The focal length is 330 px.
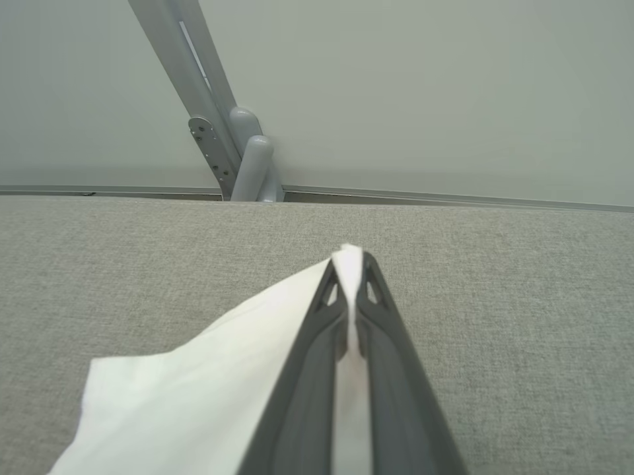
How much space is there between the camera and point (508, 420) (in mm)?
140

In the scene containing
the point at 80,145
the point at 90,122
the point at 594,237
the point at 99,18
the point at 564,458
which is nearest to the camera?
the point at 564,458

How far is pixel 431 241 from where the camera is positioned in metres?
0.201

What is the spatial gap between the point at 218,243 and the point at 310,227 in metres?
0.059

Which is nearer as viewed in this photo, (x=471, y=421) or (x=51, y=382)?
(x=471, y=421)

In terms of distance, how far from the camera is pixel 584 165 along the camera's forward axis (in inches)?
17.48

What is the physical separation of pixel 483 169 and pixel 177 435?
500 mm

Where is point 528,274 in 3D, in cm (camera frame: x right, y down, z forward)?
(12.5, 2.2, 18.3)

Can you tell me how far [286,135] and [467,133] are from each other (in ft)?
0.850

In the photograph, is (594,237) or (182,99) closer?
(594,237)

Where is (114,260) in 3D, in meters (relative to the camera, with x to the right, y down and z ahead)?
(-0.125, 0.015, 0.206)

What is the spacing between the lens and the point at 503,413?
142 mm

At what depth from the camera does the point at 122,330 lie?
0.580 feet

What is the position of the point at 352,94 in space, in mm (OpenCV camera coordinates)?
(45, -183, 409)

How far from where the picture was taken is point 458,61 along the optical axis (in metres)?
0.351

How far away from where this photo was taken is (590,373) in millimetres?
149

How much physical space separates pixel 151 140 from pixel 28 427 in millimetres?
452

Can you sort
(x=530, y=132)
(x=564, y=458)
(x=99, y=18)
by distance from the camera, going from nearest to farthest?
(x=564, y=458), (x=99, y=18), (x=530, y=132)

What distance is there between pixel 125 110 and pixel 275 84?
0.228 meters

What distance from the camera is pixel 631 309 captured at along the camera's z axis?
16.8 centimetres

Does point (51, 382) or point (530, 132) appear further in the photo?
point (530, 132)

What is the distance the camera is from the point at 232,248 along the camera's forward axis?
0.679ft

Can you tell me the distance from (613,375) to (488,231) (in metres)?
0.099
